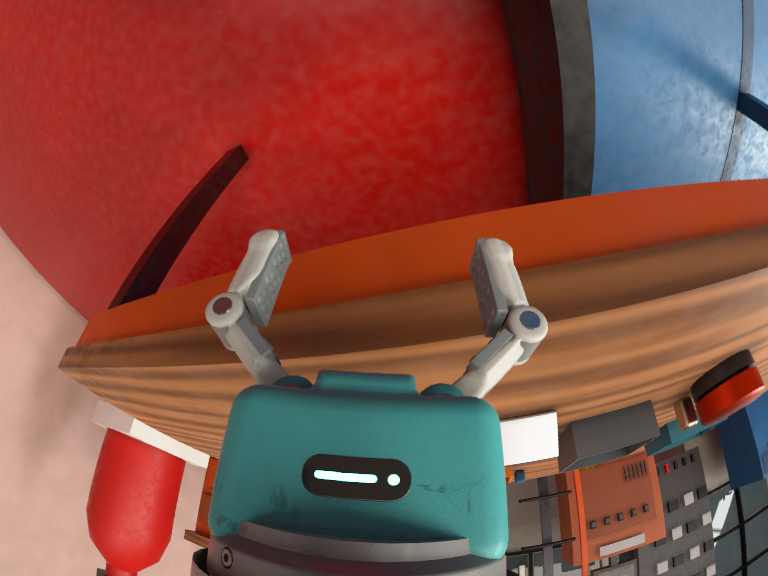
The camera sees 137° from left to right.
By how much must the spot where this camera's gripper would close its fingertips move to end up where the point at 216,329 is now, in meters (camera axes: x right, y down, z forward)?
(-0.049, 0.028, -0.032)

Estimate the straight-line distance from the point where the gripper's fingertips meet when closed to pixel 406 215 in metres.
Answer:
1.036

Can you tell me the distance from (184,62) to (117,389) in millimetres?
933

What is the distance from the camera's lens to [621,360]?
210mm

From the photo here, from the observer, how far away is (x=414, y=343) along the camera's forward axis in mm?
194

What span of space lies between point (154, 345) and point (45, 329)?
2672 mm

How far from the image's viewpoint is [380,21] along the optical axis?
63.6 centimetres

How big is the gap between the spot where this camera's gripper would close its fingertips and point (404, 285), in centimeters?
12.5

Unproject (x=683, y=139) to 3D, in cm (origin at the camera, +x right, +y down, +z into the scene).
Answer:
(80.9, -40.1, 52.6)

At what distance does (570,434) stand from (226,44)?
1.172 m

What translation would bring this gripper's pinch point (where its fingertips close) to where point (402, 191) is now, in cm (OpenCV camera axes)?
(6.4, -31.1, 92.9)

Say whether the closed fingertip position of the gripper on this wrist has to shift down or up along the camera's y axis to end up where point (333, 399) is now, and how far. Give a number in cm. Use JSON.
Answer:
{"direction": "down", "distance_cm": 3.7}

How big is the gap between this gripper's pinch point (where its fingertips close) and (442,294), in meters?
0.104

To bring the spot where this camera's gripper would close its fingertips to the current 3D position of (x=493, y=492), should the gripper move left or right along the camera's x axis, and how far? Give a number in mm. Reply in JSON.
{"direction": "right", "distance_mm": 21}

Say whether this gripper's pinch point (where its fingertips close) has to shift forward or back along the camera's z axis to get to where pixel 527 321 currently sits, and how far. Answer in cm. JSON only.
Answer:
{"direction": "back", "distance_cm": 3.3}

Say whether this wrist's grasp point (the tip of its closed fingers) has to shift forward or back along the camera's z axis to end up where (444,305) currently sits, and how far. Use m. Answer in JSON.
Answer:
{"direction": "forward", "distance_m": 0.087}

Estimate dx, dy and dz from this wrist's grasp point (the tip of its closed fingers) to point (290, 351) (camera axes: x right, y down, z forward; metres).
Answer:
(-0.066, 0.061, 0.101)

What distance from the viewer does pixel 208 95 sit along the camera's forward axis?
2.542 feet

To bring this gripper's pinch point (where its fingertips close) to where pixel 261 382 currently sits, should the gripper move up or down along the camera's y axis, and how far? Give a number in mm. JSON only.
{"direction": "down", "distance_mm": 41}

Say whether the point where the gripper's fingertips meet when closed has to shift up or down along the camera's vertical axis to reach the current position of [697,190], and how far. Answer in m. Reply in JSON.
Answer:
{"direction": "up", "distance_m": 0.083}
